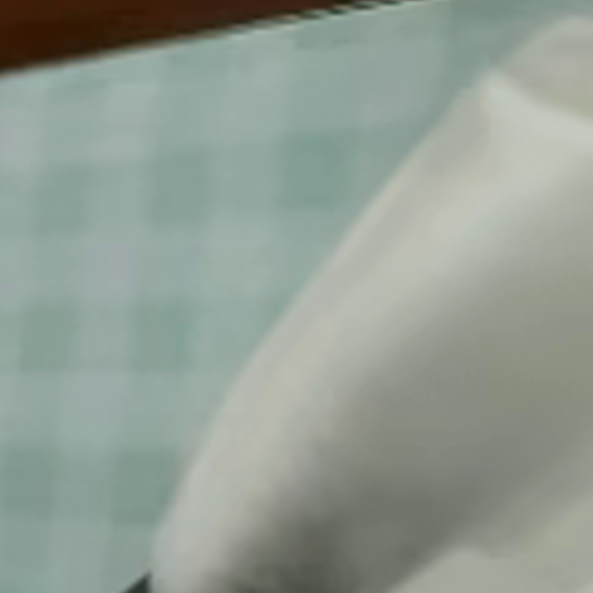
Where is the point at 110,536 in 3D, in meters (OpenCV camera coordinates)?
(-0.098, 0.126, 0.577)

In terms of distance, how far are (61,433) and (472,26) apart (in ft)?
0.97

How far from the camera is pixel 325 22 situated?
57.1 centimetres

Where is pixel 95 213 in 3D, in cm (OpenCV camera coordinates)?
(-11.1, -4.6, 61.9)

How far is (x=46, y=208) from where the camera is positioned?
0.64 meters

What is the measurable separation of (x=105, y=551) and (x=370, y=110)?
0.26 metres

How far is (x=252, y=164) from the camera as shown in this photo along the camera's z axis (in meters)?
0.58

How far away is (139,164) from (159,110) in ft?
0.10

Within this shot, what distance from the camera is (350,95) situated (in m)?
0.56

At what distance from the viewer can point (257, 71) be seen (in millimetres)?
584

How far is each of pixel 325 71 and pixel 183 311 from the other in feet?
0.46

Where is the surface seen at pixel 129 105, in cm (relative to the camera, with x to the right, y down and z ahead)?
(-9.2, -10.5, 61.9)

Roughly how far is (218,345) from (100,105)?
162 millimetres

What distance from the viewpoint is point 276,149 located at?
0.57 meters

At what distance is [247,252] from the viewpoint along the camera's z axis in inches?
22.38

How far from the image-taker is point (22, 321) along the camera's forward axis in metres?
0.63

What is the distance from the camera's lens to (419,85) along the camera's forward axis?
0.54 m

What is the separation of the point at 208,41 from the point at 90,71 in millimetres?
78
